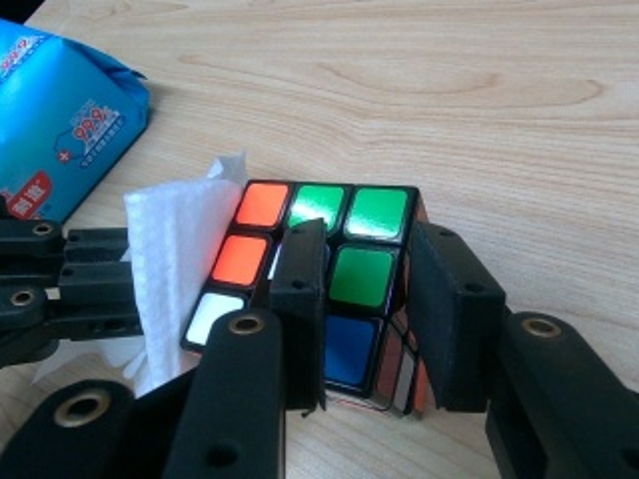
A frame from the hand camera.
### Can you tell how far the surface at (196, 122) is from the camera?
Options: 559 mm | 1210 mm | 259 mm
259 mm

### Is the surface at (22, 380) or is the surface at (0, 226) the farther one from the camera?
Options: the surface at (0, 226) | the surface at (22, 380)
the surface at (22, 380)

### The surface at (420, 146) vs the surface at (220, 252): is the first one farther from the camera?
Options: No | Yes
Yes

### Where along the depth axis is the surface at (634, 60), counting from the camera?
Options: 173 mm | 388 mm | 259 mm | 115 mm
173 mm

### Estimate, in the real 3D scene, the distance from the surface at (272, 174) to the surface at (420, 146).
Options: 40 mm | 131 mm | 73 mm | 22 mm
73 mm

